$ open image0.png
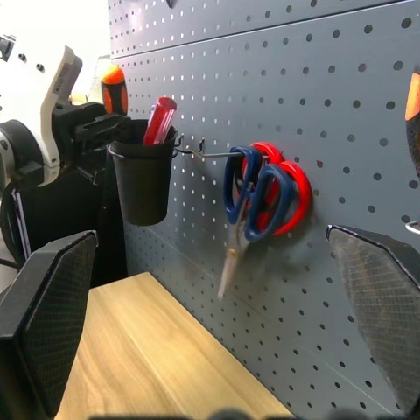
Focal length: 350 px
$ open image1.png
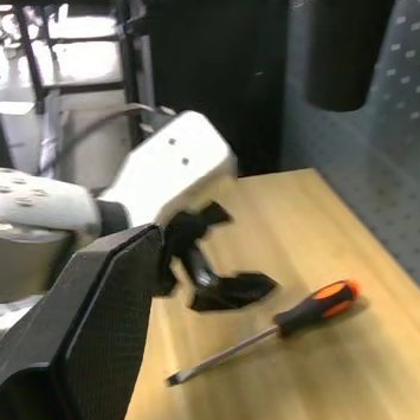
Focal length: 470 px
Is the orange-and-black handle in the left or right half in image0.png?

Left.

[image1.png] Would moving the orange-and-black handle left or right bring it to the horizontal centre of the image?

Left.

